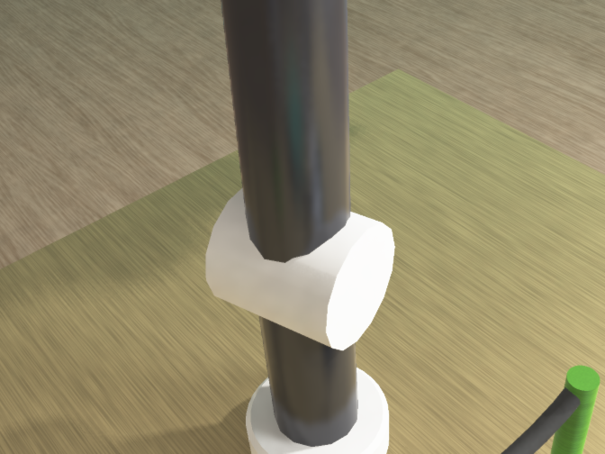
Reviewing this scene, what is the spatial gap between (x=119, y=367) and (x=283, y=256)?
290mm

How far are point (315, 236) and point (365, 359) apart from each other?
9.93 inches

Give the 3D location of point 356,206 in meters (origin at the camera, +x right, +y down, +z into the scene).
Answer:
(0.055, -0.021, 0.841)

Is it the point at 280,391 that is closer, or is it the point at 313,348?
the point at 313,348

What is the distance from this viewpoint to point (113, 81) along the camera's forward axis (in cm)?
267.3

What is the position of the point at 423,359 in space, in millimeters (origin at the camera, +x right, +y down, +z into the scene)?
(100, 109, 684)

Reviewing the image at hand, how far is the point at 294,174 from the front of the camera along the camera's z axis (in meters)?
0.436

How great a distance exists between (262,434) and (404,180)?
14.19 inches

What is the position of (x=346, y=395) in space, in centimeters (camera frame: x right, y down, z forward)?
(3.0, 11.5, 56.6)

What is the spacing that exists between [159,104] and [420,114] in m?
1.704

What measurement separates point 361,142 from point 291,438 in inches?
16.55

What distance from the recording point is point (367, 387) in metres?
0.623

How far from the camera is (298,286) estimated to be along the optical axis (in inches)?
18.49

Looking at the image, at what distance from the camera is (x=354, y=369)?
564 mm

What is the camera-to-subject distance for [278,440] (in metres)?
0.593

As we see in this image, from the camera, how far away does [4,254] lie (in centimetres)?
206.5

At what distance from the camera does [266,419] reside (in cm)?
60.8

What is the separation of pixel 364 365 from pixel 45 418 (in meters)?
0.260

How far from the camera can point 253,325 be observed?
2.387 ft
